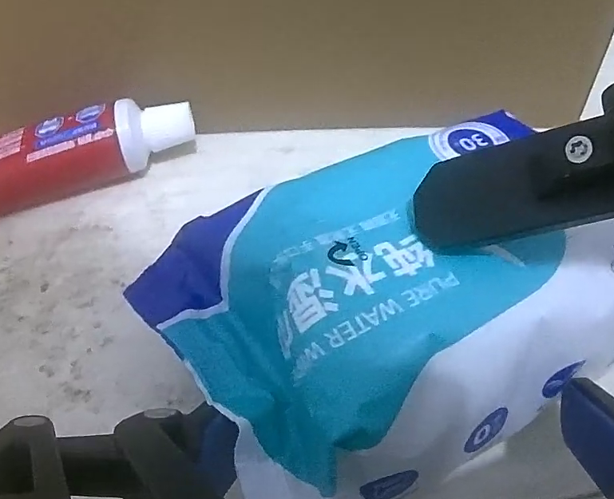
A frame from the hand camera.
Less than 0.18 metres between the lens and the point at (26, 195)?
No

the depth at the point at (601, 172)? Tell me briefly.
The depth at the point at (601, 172) is 0.10 metres.

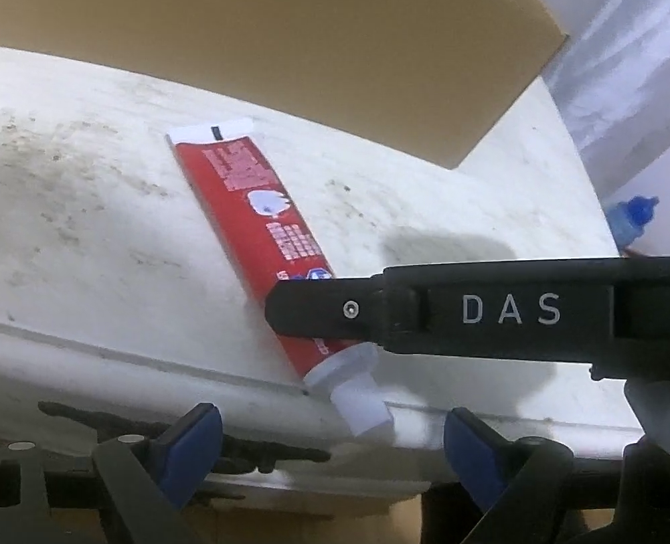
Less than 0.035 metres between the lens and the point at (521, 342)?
No

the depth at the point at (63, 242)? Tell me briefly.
The depth at the point at (63, 242) is 0.15 metres.

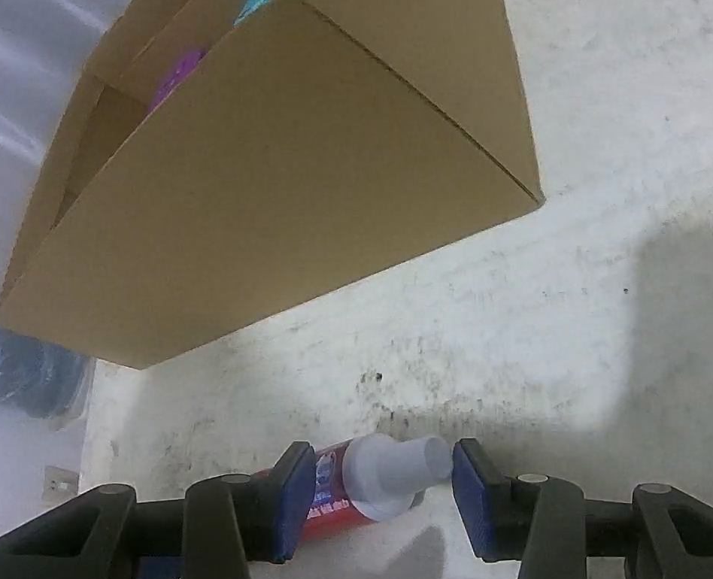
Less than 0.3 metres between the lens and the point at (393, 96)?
Yes

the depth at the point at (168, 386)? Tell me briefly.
The depth at the point at (168, 386) is 0.32 metres.

